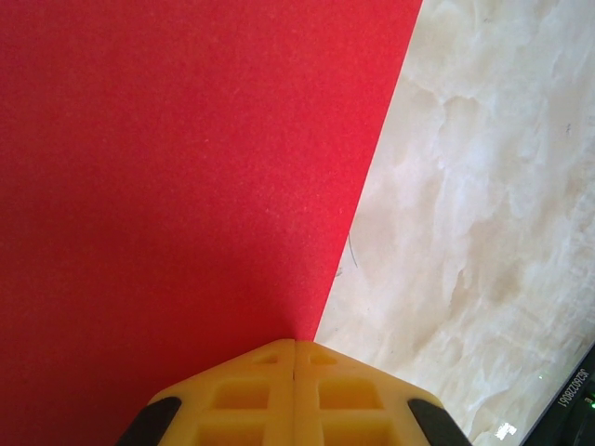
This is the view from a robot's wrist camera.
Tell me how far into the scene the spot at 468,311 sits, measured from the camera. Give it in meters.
0.150 meters
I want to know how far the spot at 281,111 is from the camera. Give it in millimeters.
75 millimeters
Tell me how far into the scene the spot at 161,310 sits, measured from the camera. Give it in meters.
0.072 meters
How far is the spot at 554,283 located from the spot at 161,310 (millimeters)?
223 millimeters
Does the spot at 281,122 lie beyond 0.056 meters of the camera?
yes
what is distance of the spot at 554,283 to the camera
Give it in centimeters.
20.8 centimeters
